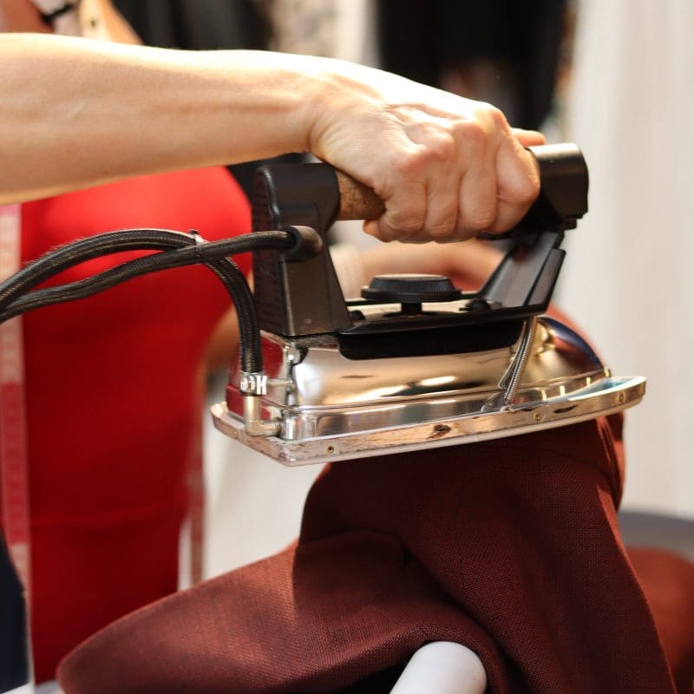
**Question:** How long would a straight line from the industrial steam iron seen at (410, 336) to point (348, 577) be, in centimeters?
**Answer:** About 12.6 cm apart.

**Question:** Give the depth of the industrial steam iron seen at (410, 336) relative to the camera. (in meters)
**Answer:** 0.672 m from the camera.

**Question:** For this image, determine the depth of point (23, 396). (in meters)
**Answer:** Approximately 0.939 m.

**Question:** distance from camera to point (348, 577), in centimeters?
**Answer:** Somewhere near 68.0 cm.

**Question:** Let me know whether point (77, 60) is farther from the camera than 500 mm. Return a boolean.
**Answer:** true

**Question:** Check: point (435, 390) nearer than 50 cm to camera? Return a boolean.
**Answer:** false

